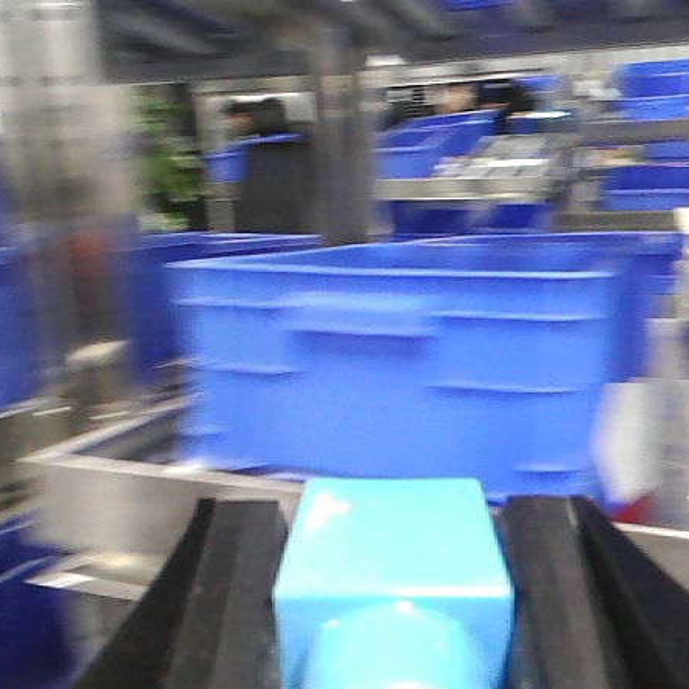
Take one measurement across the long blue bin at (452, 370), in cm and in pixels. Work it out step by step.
Real span ≈ 32.0 cm
Opposite edges: (193, 365), (610, 374)
Apparent span = √((610 - 193)² + (374 - 365)²) = 417 px
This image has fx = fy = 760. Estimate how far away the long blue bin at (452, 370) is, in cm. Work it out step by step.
Depth = focal length · real span / apparent span = 760 · 32.0 / 417 = 58.3 cm
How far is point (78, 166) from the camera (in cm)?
64.0
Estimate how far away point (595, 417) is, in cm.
52.4
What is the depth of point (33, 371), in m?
0.72
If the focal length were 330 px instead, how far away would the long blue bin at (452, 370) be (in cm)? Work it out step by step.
Depth = focal length · real span / apparent span = 330 · 32.0 / 417 = 25.3 cm
